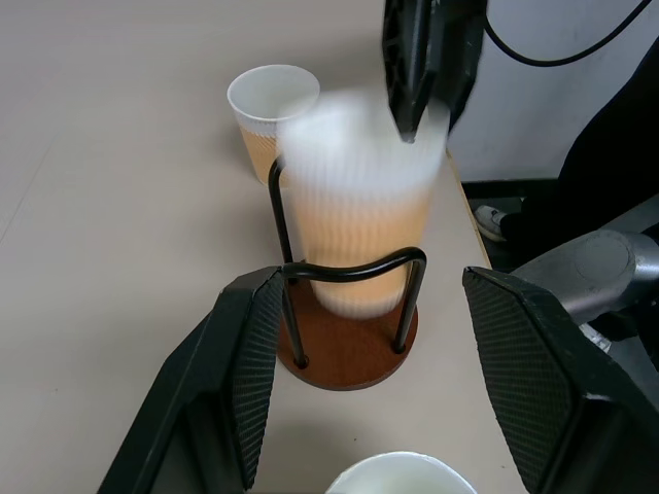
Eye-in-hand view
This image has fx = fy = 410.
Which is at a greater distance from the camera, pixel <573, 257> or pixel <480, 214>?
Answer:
Pixel <480, 214>
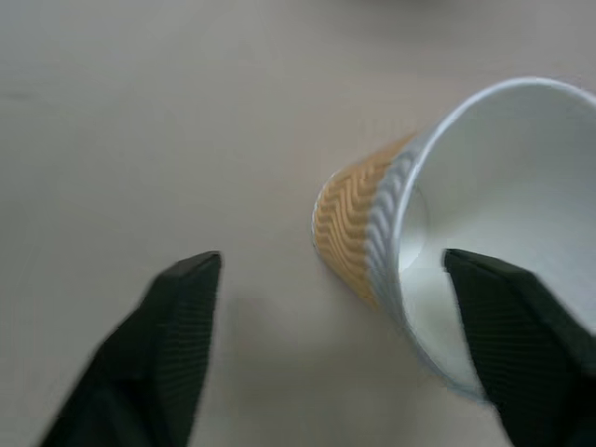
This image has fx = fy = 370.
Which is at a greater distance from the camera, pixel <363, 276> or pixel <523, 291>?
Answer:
Pixel <363, 276>
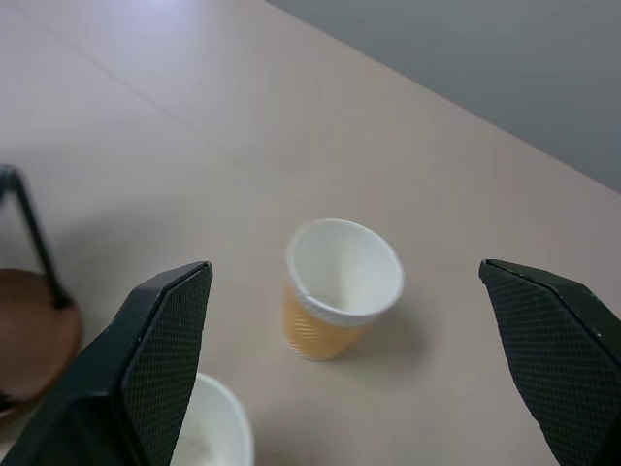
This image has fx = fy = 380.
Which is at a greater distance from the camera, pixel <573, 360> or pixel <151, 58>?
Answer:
Pixel <151, 58>
